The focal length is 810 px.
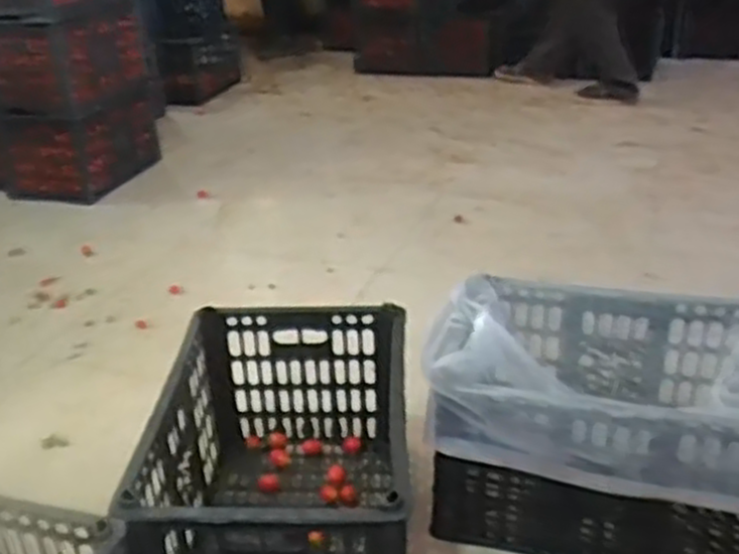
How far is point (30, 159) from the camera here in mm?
2427

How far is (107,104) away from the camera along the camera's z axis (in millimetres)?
2406

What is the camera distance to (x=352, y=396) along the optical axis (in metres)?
1.316

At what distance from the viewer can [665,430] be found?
1038mm

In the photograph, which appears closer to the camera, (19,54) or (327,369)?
(327,369)

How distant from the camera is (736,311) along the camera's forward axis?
123.7 cm

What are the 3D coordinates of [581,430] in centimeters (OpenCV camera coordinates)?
(27.0, 19.7, 104.0)

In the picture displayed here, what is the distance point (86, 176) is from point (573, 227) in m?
1.427

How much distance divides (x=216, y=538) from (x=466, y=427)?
0.375m

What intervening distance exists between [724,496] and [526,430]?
0.276 m

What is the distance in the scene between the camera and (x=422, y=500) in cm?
117.7

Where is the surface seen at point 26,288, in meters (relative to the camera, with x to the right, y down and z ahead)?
(-0.857, 0.028, 1.968)

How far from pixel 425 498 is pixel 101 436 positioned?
27.14 inches

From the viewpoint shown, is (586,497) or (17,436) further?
(17,436)

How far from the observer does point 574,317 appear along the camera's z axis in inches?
51.61

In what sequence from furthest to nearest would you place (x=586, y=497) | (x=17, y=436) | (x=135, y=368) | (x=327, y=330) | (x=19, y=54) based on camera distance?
(x=19, y=54)
(x=135, y=368)
(x=17, y=436)
(x=327, y=330)
(x=586, y=497)

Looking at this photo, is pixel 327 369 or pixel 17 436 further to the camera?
pixel 17 436

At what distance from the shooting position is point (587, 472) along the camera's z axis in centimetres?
106.2

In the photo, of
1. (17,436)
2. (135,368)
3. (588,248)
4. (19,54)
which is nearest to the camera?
(17,436)

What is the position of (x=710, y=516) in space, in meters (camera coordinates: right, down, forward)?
(0.461, 0.325, 1.108)

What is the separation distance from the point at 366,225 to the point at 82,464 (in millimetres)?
1309

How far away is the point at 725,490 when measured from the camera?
106.1 centimetres

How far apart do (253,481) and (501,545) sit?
1.302ft
